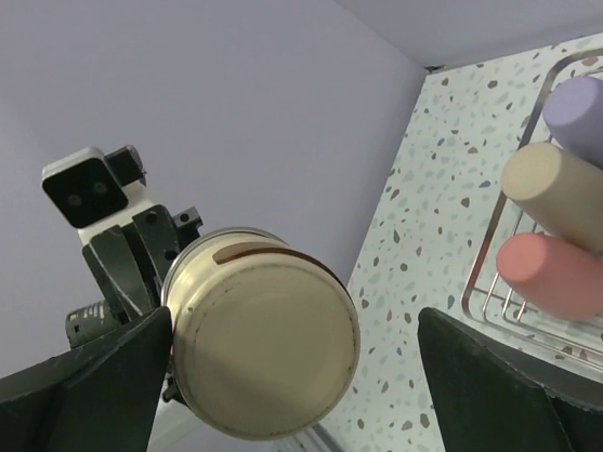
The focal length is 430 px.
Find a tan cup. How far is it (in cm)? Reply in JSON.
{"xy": [579, 202], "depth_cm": 40.0}
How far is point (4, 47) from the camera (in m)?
0.57
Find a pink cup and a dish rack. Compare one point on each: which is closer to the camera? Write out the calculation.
Pink cup: pixel (546, 269), depth ≈ 39.3 cm
Dish rack: pixel (597, 348), depth ≈ 45.1 cm
Depths: 39.3 < 45.1
Closer: pink cup
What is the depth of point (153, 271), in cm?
26.6
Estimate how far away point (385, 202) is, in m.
0.83
